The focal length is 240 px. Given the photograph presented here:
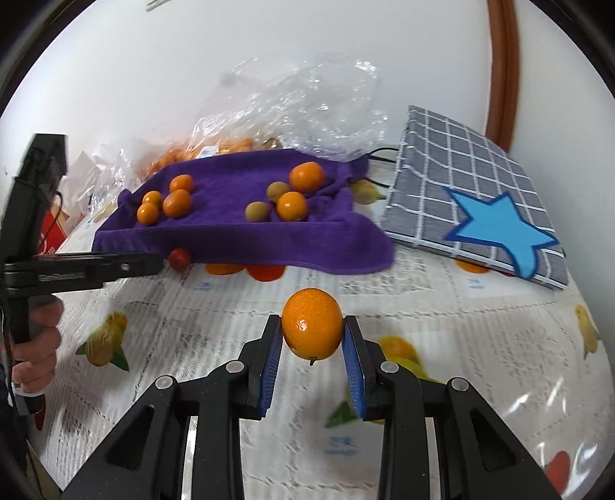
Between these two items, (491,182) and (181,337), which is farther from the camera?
(491,182)

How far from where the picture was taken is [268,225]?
0.19 meters

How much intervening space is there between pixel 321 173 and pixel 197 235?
162 mm

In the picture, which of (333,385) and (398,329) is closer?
(333,385)

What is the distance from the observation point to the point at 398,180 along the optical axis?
0.27m

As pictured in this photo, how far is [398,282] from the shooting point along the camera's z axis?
18.8 cm

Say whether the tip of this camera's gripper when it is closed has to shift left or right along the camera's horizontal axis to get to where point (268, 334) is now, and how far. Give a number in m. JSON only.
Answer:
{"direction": "left", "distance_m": 0.020}

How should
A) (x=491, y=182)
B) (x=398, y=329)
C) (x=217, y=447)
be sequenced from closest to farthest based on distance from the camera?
(x=217, y=447) < (x=398, y=329) < (x=491, y=182)

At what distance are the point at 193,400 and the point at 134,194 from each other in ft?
1.21

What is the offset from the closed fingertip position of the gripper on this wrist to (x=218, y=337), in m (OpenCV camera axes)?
(-0.071, 0.020, 0.032)

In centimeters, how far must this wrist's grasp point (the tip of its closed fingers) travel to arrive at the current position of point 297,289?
6.6

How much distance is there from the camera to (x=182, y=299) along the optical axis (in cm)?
18.9

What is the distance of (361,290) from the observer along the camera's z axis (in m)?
0.19

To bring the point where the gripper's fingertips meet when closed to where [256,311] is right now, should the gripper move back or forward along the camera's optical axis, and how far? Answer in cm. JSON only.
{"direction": "forward", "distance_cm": 4.9}

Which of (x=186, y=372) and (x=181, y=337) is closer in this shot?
(x=186, y=372)

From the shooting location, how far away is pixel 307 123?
1.145 feet

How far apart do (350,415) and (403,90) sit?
569 mm

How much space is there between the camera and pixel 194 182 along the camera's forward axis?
0.35 m

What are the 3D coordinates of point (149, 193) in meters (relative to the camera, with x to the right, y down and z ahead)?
(-0.245, -0.104, 0.286)

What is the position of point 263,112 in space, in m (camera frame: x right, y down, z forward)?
(-0.096, -0.299, 0.399)

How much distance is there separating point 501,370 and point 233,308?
0.22 meters

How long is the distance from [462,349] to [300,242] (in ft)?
0.51

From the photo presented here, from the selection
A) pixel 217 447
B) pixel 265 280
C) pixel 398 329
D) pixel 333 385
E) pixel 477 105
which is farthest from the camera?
pixel 477 105

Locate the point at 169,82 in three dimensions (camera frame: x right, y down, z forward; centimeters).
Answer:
(-35.7, -45.2, 38.1)

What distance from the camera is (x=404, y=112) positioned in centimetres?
42.6

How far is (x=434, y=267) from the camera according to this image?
7.70 inches

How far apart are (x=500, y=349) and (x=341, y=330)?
140 mm
